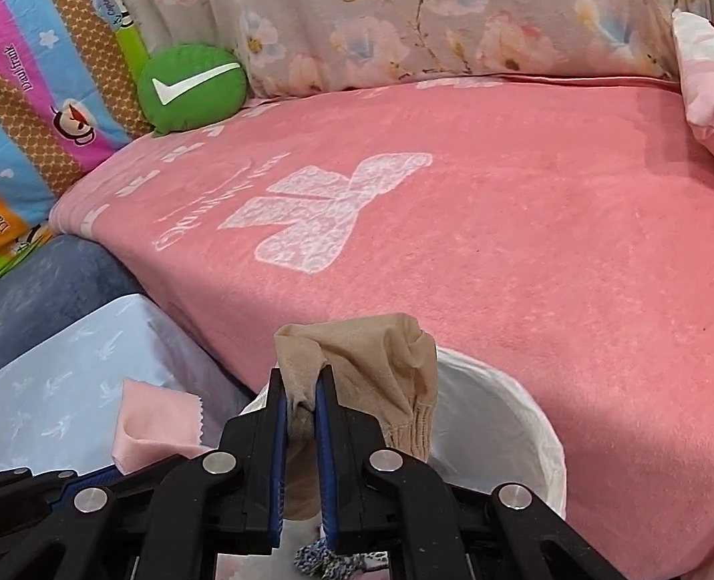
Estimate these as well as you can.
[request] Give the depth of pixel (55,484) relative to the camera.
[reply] roughly 123mm
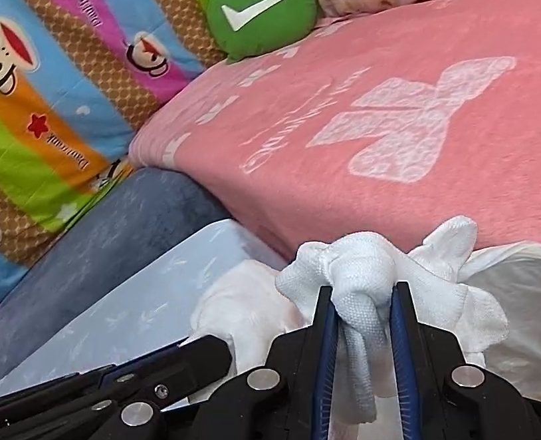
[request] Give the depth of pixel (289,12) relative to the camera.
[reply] roughly 1139mm
